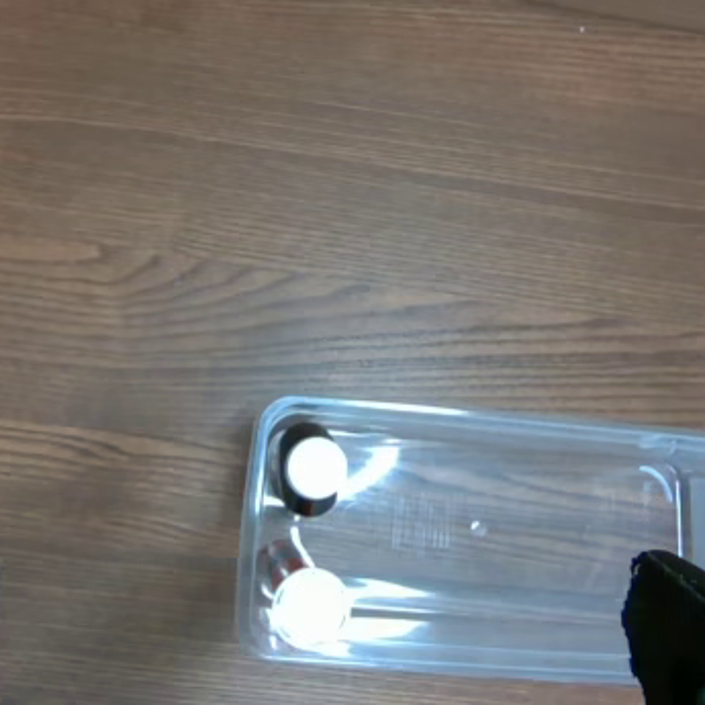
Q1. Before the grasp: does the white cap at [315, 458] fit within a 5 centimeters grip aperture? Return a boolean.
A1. true

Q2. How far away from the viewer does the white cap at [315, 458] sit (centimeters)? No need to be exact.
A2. 32 centimeters

